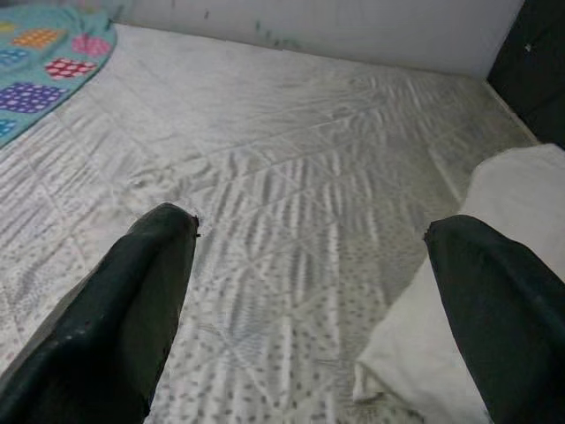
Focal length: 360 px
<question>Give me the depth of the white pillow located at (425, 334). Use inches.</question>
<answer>about 15.3 in</answer>
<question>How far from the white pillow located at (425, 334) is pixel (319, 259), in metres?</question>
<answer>about 0.212 m</answer>
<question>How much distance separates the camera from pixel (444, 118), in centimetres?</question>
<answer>about 99.1 cm</answer>
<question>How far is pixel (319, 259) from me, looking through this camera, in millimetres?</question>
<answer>about 568 mm</answer>
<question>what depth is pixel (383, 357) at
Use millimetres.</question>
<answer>about 401 mm</answer>
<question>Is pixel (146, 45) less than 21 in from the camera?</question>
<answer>no</answer>
